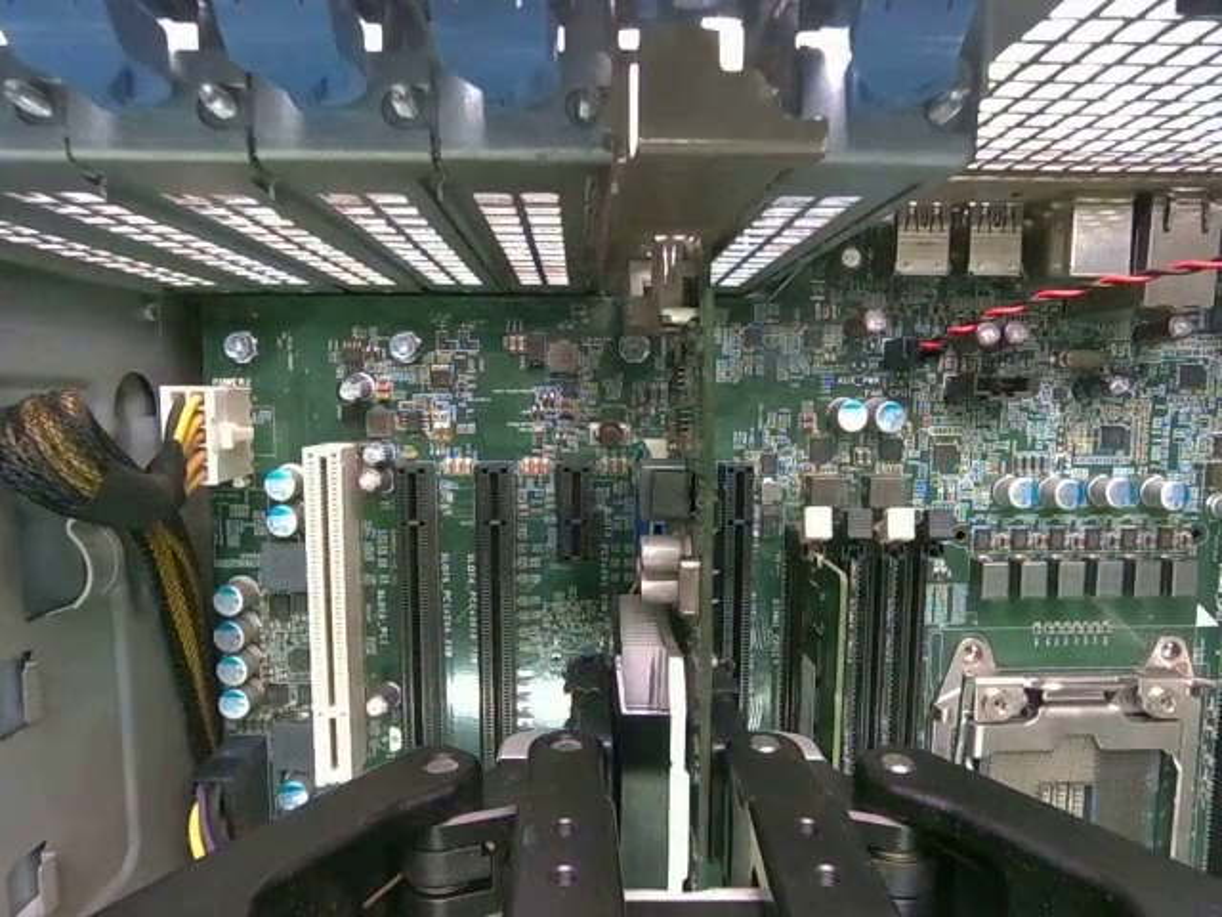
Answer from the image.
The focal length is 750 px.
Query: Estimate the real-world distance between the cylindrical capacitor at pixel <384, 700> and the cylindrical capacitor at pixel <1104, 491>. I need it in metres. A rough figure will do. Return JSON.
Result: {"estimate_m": 0.19}
